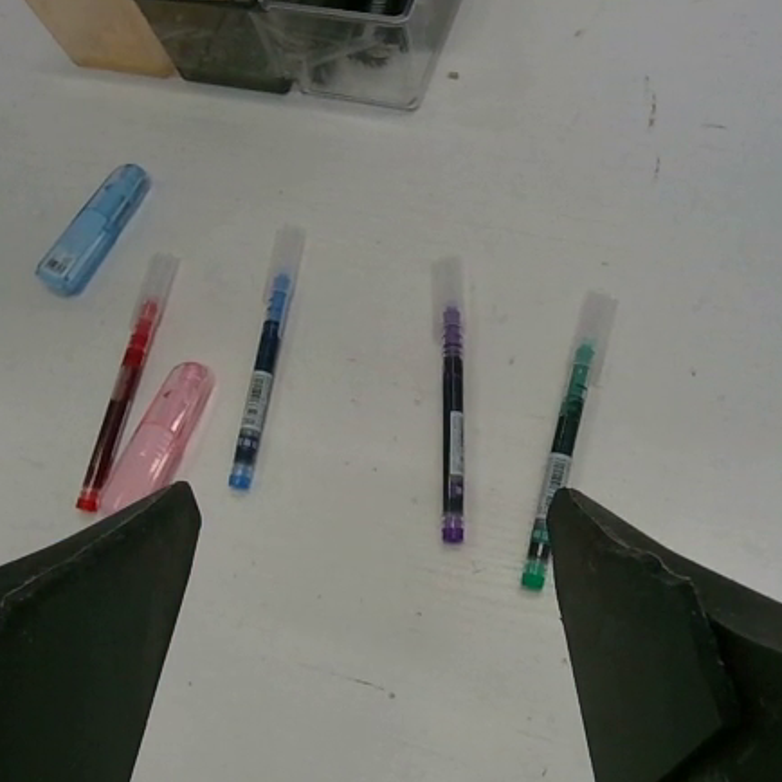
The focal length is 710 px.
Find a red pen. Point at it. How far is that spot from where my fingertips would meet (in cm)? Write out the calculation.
Where the fingertips would meet: pixel (370, 505), depth ≈ 14.9 cm
Red pen: pixel (161, 271), depth ≈ 38.5 cm
Forward = object depth - fingertip depth = 38.5 - 14.9 = 23.6 cm
Right of the fingertips ≈ -12.5 cm
Down from the fingertips ≈ -10.2 cm
Straight-line distance = √(forward² + right² + down²) = √(23.6² + (-12.5)² + (-10.2)²) = 28.6 cm
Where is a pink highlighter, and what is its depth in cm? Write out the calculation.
Location: (150, 460)
Edges: (137, 429), (182, 455)
Size in pixels = √((182 - 137)² + (455 - 429)²) = 52 px
True size ≈ 2.6 cm
Distance = focal length · true size / size in pixels = 710 · 2.6 / 52 = 35.5 cm
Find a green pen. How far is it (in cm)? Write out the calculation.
Location: (599, 312)
Edges: (533, 590), (602, 293)
Size in pixels = √((602 - 533)² + (590 - 293)²) = 305 px
True size ≈ 14.5 cm
Distance = focal length · true size / size in pixels = 710 · 14.5 / 305 = 33.8 cm
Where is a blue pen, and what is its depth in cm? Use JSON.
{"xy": [289, 240], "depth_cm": 37.8}
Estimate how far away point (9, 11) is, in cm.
47.7
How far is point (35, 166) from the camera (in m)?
0.427
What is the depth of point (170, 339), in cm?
37.0
